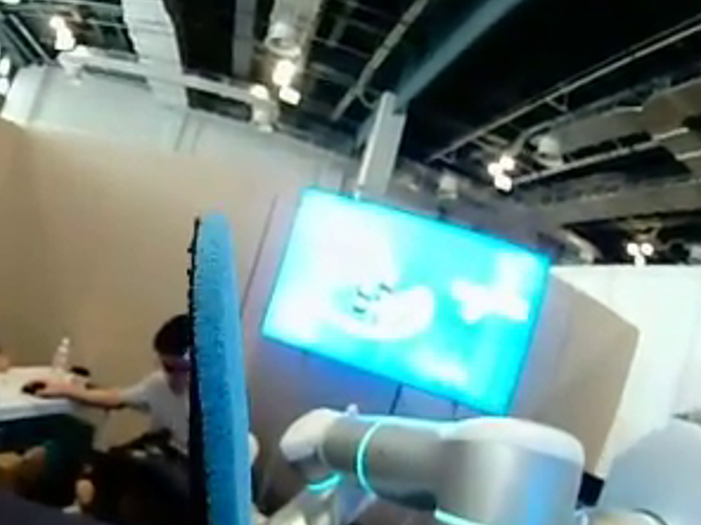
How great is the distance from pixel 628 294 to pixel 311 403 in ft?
8.128

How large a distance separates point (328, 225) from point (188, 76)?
5308mm

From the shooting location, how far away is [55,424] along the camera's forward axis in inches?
66.82

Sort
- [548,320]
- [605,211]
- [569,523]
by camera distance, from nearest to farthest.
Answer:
[569,523], [548,320], [605,211]

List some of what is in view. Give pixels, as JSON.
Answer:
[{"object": "insole", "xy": [221, 429]}]

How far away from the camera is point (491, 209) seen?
762.5cm

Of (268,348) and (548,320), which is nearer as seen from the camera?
(268,348)

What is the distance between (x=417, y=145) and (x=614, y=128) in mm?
2929

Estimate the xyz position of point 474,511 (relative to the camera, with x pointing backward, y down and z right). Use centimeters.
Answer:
(-35.1, 18.8, 10.6)

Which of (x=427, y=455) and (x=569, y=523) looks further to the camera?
(x=427, y=455)

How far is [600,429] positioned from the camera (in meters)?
2.628

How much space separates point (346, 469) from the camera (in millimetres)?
586

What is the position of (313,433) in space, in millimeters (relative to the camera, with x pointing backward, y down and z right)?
(-675, 240, -47)

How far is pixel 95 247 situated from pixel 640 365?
3.286 meters

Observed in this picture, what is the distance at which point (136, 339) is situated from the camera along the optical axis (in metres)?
2.207

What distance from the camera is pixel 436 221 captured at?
6.378 ft

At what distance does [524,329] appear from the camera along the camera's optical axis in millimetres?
1834

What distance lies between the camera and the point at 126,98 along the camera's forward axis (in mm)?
6771
